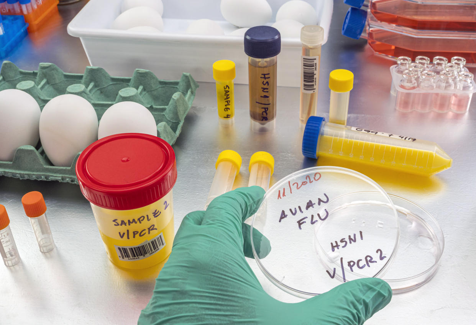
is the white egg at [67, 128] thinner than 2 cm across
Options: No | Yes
No
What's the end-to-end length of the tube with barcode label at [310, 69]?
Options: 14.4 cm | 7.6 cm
7.6 cm
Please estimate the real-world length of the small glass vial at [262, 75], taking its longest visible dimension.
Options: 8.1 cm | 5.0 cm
8.1 cm
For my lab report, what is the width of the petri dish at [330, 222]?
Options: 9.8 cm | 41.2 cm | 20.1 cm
9.8 cm
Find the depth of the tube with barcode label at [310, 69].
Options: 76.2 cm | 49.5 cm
49.5 cm
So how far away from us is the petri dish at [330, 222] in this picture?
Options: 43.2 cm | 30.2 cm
43.2 cm
